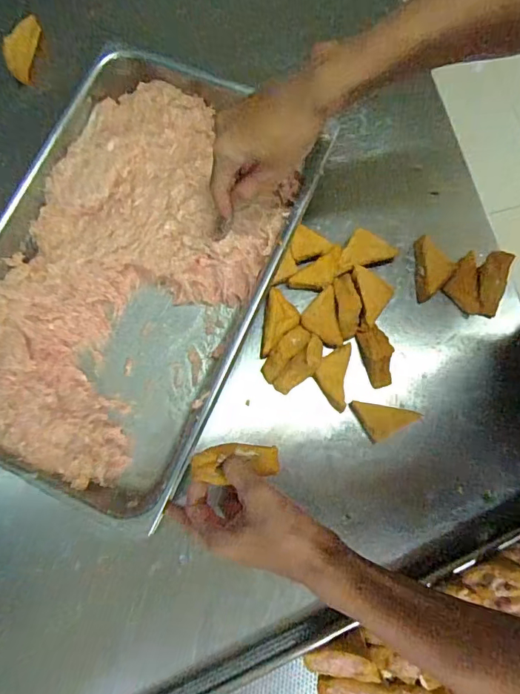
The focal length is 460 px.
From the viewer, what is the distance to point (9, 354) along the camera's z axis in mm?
546

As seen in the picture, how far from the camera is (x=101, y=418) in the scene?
54.9cm

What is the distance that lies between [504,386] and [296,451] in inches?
10.80

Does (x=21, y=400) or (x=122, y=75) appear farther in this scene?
(x=122, y=75)

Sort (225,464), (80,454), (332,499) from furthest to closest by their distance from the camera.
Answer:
(332,499)
(80,454)
(225,464)

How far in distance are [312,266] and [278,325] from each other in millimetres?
86

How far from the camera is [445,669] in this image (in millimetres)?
313

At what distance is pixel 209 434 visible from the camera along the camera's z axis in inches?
21.84

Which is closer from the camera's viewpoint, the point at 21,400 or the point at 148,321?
the point at 21,400

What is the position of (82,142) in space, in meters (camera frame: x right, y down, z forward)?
(-0.229, -0.264, 0.600)

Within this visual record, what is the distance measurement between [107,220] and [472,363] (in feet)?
1.627

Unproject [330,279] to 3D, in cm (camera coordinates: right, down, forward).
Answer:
(8.8, -8.5, 58.2)

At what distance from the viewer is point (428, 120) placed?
2.113ft

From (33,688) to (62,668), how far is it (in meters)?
0.071

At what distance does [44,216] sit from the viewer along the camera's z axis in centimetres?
58.2

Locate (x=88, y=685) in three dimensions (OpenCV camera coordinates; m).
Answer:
(-0.431, 0.851, 1.168)

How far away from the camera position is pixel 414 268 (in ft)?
1.991

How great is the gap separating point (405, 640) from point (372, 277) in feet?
1.258

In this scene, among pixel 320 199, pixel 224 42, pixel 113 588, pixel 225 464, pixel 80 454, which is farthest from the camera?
pixel 113 588

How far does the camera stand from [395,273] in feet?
1.978

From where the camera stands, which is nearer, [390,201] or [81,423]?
[81,423]

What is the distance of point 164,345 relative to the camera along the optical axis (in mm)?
585

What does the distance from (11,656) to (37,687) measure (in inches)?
3.89
